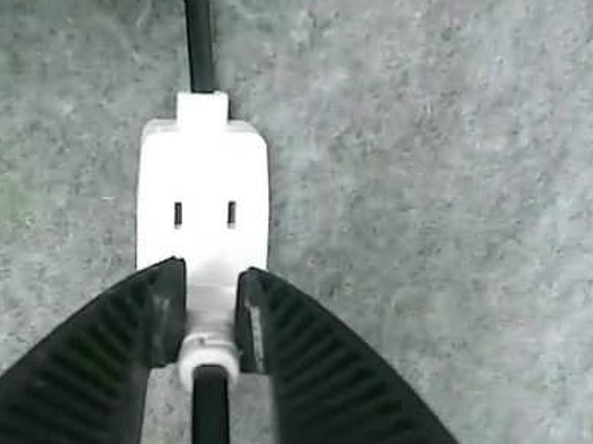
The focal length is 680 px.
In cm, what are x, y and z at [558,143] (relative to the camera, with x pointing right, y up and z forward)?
(7.0, 2.1, 18.6)

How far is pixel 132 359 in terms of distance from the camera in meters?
0.103

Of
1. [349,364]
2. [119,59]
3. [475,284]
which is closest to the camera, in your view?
[349,364]

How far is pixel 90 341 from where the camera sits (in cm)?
10.3

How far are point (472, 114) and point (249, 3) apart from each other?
65 mm

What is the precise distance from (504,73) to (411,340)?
0.256 ft

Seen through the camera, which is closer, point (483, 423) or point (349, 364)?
point (349, 364)

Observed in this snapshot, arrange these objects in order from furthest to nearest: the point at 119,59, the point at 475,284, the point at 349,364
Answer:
the point at 475,284, the point at 119,59, the point at 349,364

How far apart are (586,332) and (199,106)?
0.138 meters

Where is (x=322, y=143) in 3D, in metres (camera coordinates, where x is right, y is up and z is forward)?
(0.007, 0.020, 0.172)

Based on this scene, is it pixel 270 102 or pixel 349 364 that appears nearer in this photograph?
pixel 349 364

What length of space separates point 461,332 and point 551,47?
8.3 cm

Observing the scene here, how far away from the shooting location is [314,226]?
7.07 inches

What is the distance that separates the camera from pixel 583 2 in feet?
0.565

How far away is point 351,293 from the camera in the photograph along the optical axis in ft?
0.623

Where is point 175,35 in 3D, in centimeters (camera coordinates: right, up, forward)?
(-2.8, 4.3, 15.3)

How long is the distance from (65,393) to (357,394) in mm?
40

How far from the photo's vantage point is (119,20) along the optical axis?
14.9 centimetres

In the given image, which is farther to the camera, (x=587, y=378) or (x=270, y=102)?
(x=587, y=378)

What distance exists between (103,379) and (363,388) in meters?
0.037

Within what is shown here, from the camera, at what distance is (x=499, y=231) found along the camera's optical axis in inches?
7.59

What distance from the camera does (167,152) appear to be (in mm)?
143

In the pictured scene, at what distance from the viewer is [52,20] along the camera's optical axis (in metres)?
0.146
